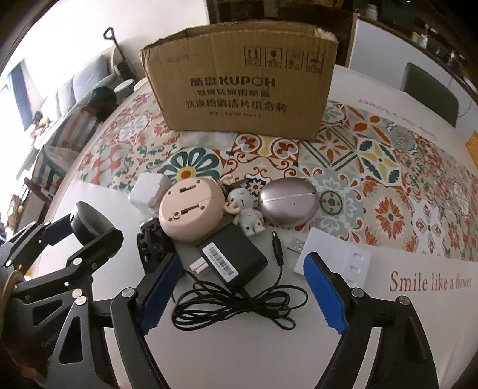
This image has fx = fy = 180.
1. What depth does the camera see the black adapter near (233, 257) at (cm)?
It's about 14.8 centimeters away.
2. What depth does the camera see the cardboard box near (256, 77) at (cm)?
It's about 16.7 centimeters away.
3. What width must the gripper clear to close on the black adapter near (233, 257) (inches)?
2.0 inches or so.
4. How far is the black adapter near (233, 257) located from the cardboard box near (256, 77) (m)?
Looks like 0.186 meters.
